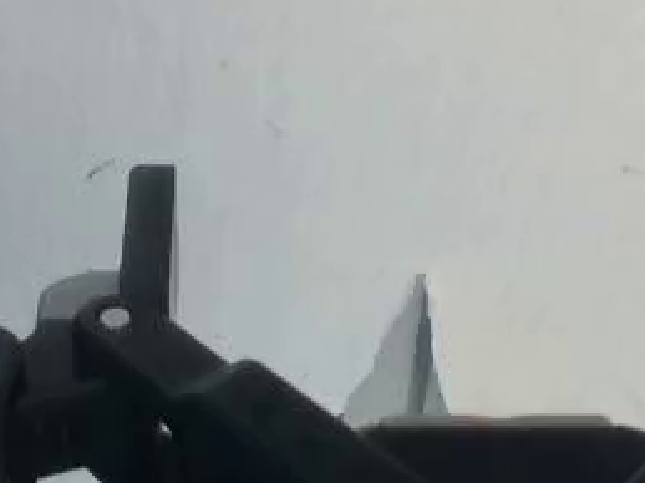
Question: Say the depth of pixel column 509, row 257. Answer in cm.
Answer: 68.8

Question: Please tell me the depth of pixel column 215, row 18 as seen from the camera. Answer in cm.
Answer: 61.1

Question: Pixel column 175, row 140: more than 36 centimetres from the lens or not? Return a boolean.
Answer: True

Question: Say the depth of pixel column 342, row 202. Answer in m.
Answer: 0.670

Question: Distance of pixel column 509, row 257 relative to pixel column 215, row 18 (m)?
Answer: 0.176

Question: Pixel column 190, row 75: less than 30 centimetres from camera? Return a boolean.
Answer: False

